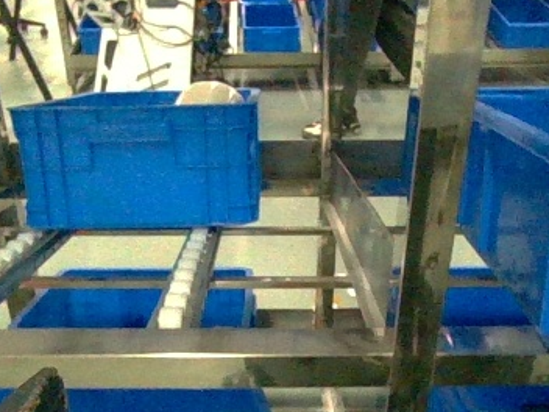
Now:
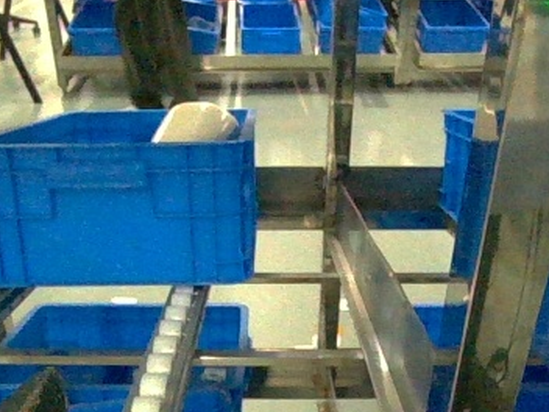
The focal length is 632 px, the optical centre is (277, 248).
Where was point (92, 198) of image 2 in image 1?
[125, 152]
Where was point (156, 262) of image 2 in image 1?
[178, 207]
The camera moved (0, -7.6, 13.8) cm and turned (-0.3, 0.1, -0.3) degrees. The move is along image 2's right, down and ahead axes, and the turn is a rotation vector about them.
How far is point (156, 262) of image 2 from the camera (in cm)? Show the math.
Same point in image 1: (178, 207)
Lens distortion: small
Without the rotation = (178, 207) rotated by (0.3, -0.1, 0.3) degrees = (177, 203)
Disparity in y = 203 - 262 = -59 px
Pixels from centre = 203 - 248 = -45 px
Depth = (focal length * move down - pixels from centre * move ahead) / disparity = (632 * (-7.6) - (-45) * 13.8) / (-59) = (-4803.2 - (-621)) / (-59) = -4182.2 / (-59) = 70.9 cm
